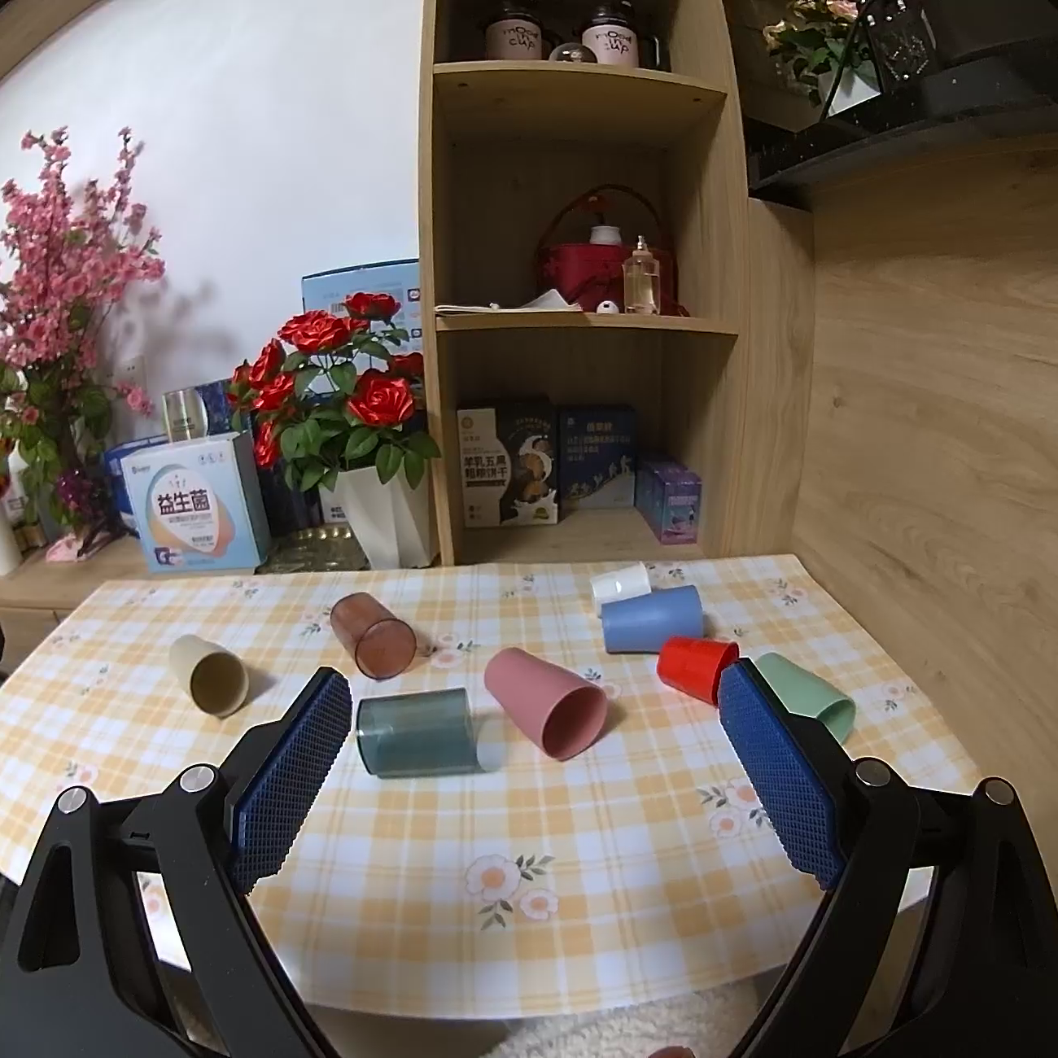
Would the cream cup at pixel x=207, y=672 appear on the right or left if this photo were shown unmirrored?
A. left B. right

A

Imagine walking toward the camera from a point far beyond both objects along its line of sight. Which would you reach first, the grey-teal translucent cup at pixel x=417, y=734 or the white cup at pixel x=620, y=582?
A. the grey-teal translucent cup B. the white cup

B

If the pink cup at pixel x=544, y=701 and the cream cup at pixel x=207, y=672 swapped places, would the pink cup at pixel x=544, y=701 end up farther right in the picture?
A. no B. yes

A

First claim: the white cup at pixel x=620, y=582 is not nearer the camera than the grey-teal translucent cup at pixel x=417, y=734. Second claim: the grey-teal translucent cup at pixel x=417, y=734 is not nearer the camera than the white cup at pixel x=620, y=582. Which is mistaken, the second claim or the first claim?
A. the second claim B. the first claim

A

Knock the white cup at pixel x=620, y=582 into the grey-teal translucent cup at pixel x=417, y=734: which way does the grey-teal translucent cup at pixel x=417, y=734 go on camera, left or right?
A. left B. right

A

